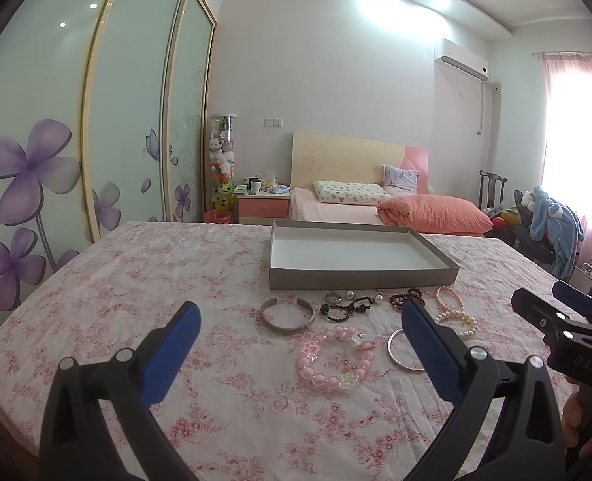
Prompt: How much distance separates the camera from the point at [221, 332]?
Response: 25.4 centimetres

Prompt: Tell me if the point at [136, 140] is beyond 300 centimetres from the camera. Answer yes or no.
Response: no

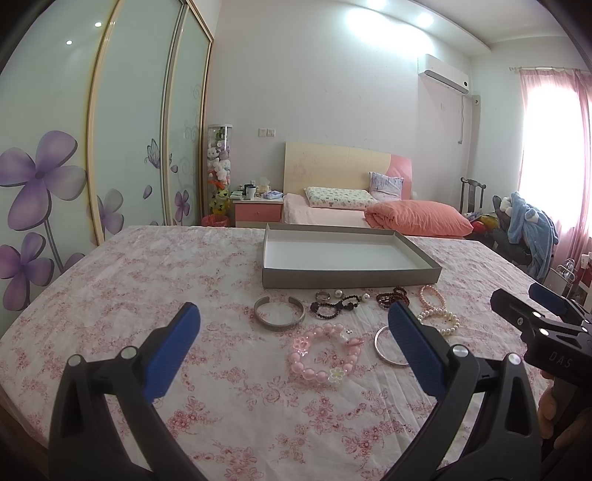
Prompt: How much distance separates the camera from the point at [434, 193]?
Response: 257.6 centimetres

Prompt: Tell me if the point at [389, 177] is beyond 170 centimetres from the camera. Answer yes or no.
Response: yes

